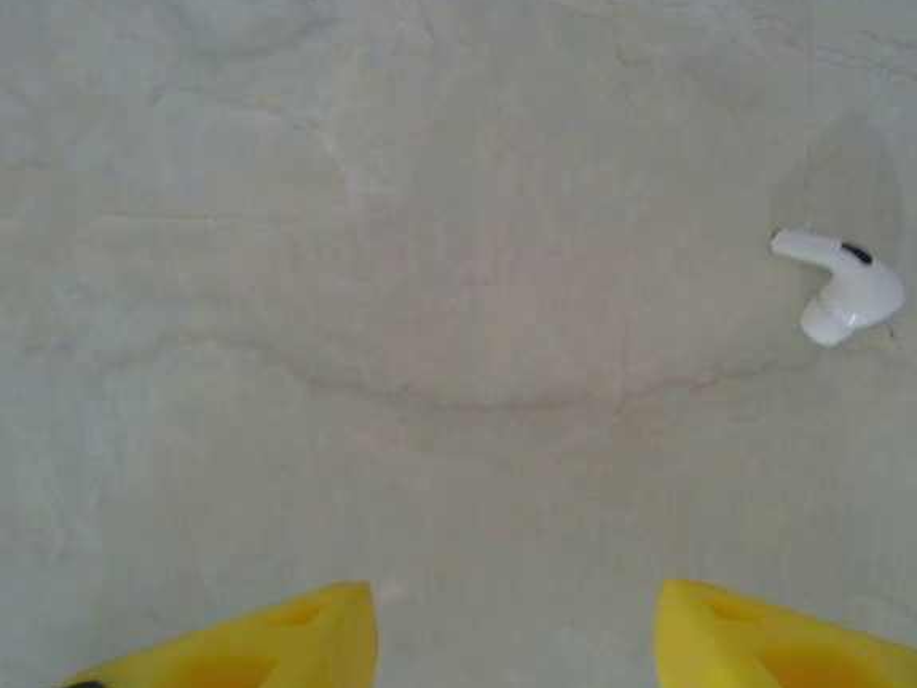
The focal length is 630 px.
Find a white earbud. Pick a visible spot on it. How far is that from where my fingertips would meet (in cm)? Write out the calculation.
Where the fingertips would meet: at (512, 614), depth ≈ 9.3 cm
White earbud: at (863, 294), depth ≈ 14.4 cm
Ahead = object depth − fingertip depth = 14.4 − 9.3 = 5.1 cm
Right of the fingertips ≈ 8.2 cm
Down from the fingertips ≈ -5.4 cm
Distance = √(ahead² + right² + down²) = √(5.1² + 8.2² + (-5.4)²) = 11.1 cm
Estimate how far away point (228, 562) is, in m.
0.23
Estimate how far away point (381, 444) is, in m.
0.21
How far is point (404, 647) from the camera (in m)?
0.21
